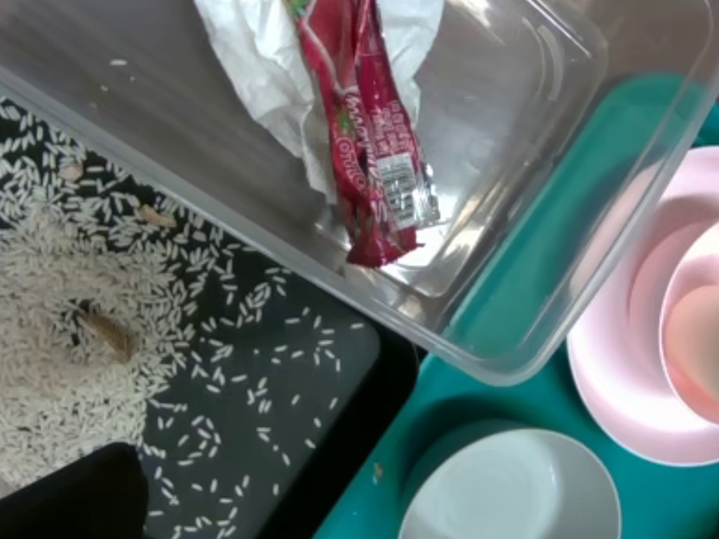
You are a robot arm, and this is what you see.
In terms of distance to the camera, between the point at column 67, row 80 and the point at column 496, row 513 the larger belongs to the point at column 496, row 513.
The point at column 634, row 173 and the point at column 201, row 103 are 0.195 meters apart.
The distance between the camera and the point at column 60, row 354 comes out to 0.294 meters.
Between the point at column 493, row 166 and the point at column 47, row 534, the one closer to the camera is the point at column 47, row 534.
